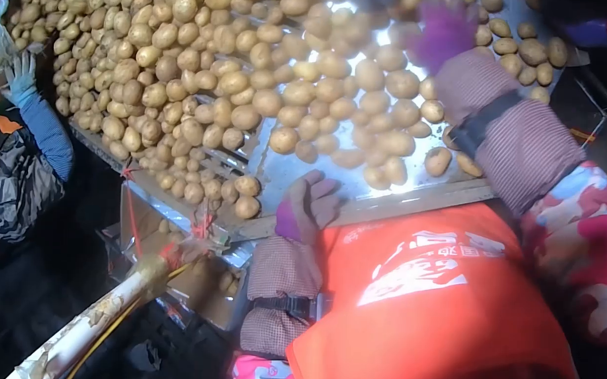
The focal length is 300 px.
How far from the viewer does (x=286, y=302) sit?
15.90 inches

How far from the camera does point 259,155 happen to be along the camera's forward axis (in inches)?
22.53

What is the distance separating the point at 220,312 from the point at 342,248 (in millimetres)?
492

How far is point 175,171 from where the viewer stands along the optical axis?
1.991 feet

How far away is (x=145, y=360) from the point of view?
6.463 feet

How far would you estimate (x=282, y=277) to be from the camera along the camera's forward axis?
1.348 ft

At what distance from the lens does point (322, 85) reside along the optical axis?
1.553 ft

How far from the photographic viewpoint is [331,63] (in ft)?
1.533

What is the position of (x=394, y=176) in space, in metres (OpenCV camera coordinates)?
(0.148, -0.022, 0.483)

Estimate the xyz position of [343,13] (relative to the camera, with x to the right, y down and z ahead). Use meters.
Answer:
(0.051, -0.281, 0.422)

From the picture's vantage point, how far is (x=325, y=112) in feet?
1.618

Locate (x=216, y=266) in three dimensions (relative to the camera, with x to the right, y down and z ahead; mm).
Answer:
(-249, 209, 806)

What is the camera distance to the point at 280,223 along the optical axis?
477 mm
